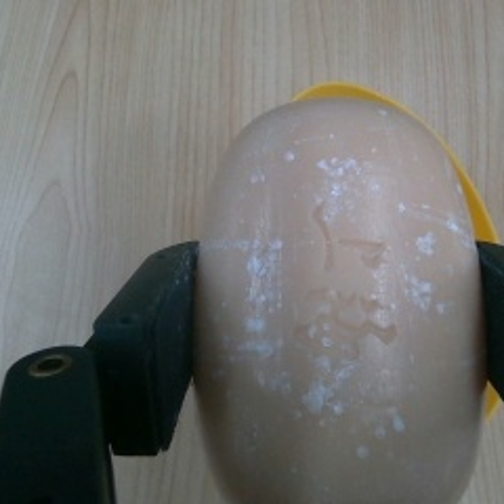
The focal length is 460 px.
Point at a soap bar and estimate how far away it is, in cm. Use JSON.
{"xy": [339, 362], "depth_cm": 6.8}
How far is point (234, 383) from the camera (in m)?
0.07
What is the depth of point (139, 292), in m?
0.07
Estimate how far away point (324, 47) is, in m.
0.24
